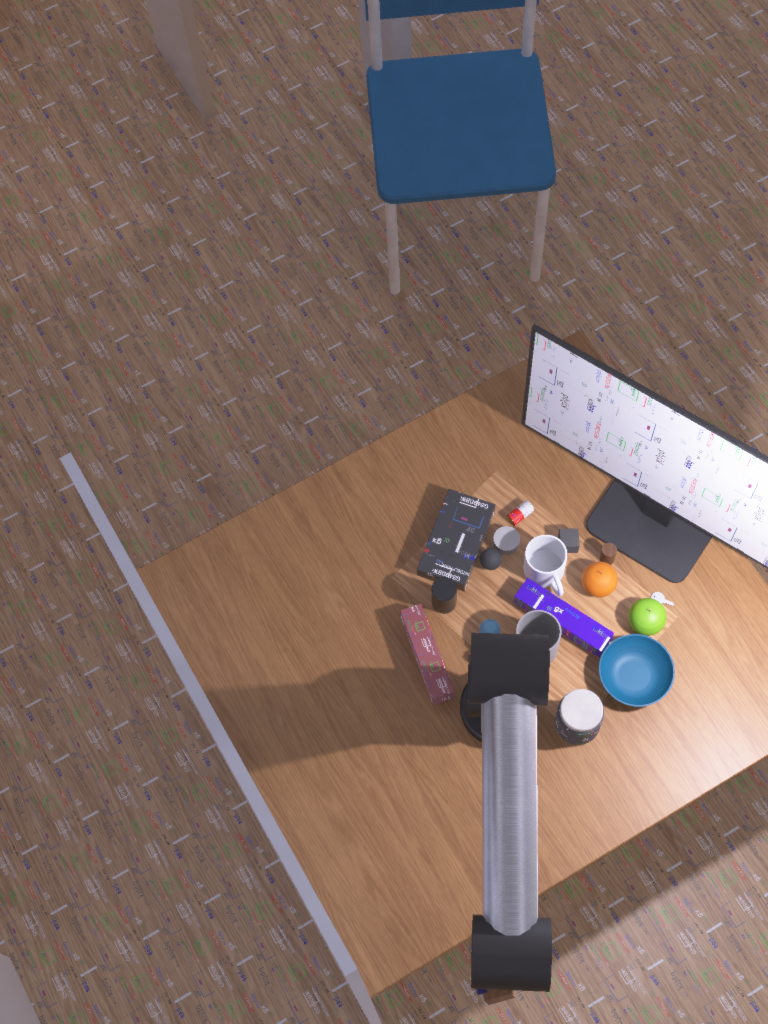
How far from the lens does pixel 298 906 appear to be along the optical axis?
356.3 centimetres

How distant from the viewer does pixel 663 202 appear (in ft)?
13.99

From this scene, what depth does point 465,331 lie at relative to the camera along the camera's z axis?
4129 mm

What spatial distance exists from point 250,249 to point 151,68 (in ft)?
2.28

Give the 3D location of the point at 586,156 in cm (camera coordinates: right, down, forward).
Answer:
(56.8, -99.7, 433.1)

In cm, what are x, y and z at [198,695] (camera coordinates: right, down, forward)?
(-28.3, 28.0, 235.8)

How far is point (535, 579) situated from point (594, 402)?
0.40 meters

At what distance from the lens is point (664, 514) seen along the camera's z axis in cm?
295.2

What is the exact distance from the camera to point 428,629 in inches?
114.18

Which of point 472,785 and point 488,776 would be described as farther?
point 472,785

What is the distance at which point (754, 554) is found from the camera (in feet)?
9.30

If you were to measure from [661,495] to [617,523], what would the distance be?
0.16 meters

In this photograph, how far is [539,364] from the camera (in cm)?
273.2

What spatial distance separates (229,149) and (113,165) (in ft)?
1.09

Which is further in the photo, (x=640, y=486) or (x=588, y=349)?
(x=588, y=349)

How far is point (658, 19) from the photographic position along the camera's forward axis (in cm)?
450.7

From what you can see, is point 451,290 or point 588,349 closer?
point 588,349
